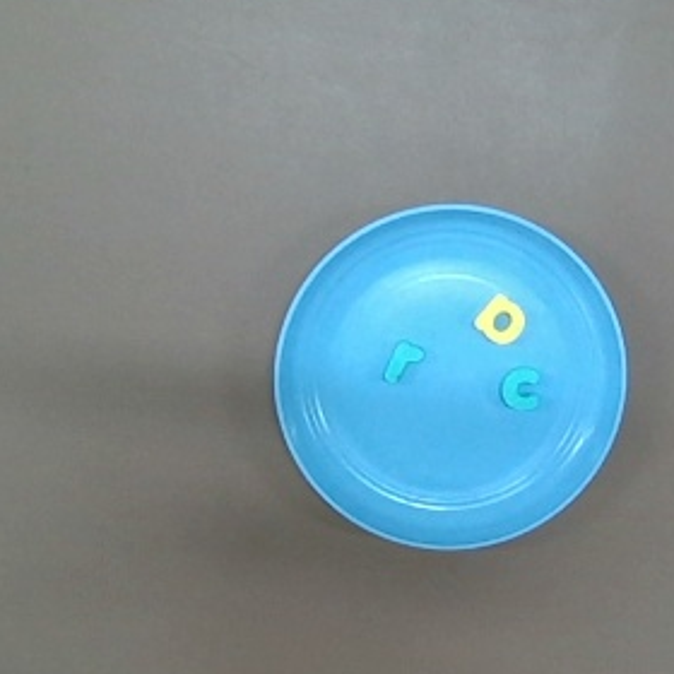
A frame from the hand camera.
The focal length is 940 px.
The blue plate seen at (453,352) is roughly 19.6 centimeters across.
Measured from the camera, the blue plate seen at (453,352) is 53.8 centimeters away.
